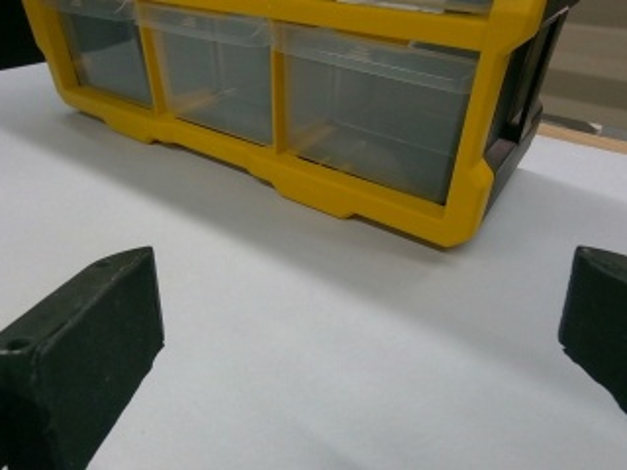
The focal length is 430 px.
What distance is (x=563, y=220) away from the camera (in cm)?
26.7

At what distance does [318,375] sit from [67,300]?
4.74 inches

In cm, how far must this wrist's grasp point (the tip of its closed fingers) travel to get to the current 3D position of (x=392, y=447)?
7.8

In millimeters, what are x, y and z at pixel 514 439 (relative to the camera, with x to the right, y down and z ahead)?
(72, 73, 150)

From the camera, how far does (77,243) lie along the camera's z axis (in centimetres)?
24.1

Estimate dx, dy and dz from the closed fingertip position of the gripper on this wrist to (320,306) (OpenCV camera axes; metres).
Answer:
(-0.008, 0.028, 0.091)

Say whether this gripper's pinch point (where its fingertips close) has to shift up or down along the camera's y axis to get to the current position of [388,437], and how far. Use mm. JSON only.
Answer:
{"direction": "down", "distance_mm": 66}

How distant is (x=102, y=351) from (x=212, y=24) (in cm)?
23.6

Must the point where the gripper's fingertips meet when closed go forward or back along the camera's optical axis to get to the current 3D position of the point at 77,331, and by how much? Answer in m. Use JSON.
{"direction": "back", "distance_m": 0.048}

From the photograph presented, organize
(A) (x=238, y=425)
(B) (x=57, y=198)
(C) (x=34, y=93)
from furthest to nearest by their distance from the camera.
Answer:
(C) (x=34, y=93) → (B) (x=57, y=198) → (A) (x=238, y=425)

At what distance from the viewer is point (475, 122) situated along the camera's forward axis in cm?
19.3

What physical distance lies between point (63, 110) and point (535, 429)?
1.494 ft

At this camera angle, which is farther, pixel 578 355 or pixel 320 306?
pixel 320 306

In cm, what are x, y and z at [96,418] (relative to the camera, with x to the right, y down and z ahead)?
(-3.5, 3.0, 7.0)

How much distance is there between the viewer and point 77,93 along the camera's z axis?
382mm

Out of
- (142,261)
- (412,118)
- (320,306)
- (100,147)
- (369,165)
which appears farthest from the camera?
(100,147)

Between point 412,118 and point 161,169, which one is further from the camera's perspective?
point 161,169

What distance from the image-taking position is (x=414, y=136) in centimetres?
22.8

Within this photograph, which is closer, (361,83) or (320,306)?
(320,306)

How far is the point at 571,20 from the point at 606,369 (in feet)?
4.473

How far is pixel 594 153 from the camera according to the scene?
35.1cm

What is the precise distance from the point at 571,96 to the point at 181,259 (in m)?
1.345

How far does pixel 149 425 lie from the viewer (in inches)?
6.05

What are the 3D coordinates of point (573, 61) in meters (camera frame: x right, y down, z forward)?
(0.727, -0.486, 1.167)

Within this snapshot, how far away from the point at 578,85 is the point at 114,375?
143.6cm

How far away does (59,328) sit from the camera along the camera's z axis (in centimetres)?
6.1

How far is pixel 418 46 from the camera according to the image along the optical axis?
194 millimetres
